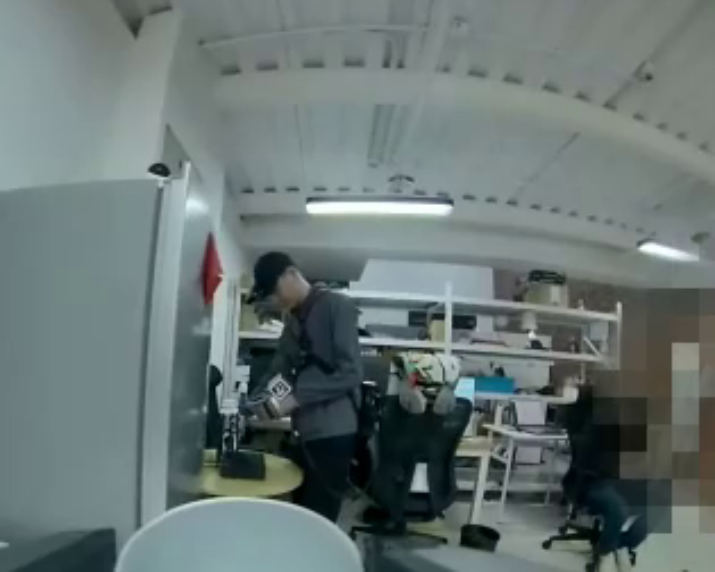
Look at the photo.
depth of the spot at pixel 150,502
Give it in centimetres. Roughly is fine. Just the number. 44
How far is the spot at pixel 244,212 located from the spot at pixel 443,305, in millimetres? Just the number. 2186
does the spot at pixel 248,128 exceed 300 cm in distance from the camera no
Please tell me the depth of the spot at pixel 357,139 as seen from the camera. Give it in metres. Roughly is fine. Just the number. 2.84
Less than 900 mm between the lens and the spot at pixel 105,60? no
